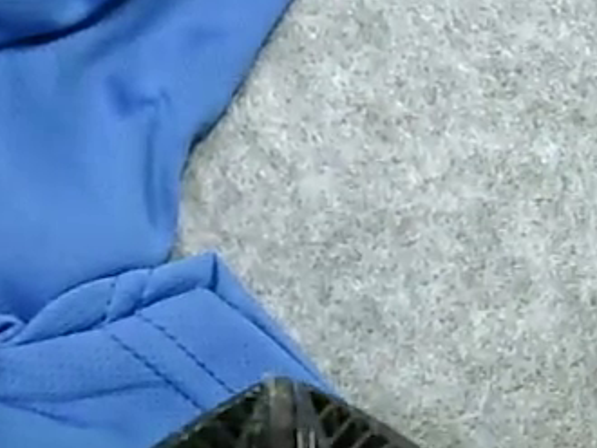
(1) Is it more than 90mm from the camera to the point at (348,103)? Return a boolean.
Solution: true
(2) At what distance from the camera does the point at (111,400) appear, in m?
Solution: Its depth is about 0.147m.
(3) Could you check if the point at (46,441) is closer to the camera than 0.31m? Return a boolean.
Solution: true
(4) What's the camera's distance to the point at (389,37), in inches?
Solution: 7.2in from the camera.
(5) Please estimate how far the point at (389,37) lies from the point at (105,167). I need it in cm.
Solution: They're about 6.9cm apart.
